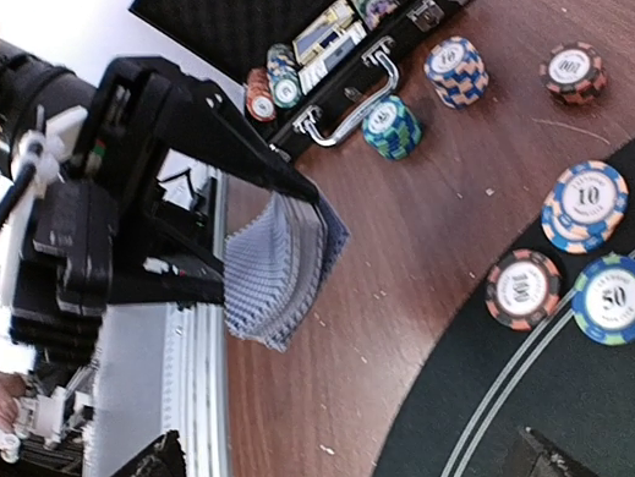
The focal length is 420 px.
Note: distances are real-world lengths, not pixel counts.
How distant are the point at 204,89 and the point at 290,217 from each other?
0.064 m

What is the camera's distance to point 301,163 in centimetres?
41.7

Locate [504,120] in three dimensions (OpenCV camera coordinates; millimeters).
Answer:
(119, -76, 240)

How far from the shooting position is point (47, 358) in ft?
0.286

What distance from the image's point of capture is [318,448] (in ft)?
0.836

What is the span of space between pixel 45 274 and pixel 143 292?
97 millimetres

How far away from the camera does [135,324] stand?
2.125 ft

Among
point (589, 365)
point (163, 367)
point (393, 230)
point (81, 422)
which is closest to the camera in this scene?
point (589, 365)

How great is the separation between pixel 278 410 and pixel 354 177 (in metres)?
0.195

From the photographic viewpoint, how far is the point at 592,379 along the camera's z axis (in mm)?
146

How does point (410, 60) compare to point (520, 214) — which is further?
point (410, 60)

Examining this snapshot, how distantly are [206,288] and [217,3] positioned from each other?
453 millimetres

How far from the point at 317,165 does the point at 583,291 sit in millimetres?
277

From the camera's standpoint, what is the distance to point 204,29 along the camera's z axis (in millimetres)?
509

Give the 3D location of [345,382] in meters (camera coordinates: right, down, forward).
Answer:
(0.018, 0.094, 0.262)

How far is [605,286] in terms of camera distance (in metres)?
0.151

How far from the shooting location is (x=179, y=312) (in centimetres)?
51.1

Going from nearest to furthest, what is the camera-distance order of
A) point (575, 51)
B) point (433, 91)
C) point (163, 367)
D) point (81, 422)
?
point (575, 51)
point (433, 91)
point (163, 367)
point (81, 422)

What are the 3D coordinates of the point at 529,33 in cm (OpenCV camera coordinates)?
(15.0, -14.8, 24.6)

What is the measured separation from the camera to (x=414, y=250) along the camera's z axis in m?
0.261

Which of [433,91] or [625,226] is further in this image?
[433,91]

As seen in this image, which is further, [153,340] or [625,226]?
[153,340]

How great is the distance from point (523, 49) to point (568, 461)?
27.1 cm
